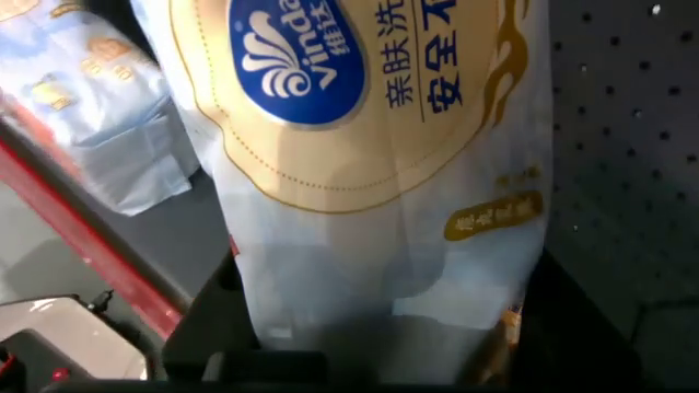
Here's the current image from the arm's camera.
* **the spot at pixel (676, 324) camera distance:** 32.8 cm
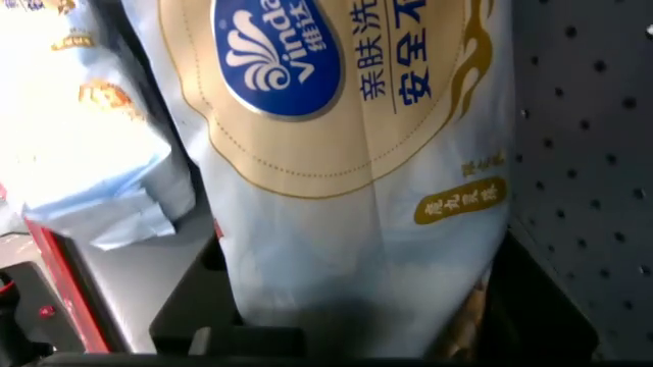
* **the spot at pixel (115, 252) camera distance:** 23.3 cm
